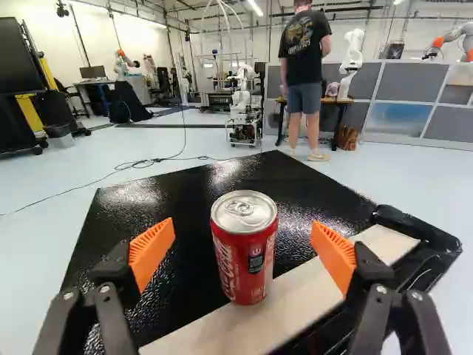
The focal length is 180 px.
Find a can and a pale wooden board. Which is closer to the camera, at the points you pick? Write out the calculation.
Can: at (244, 214), depth ≈ 13.8 cm
Pale wooden board: at (304, 293), depth ≈ 18.4 cm
Compare the depths: 13.8 < 18.4
Closer: can
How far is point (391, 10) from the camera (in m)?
5.443
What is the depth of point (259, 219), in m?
0.134
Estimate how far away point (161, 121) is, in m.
4.794
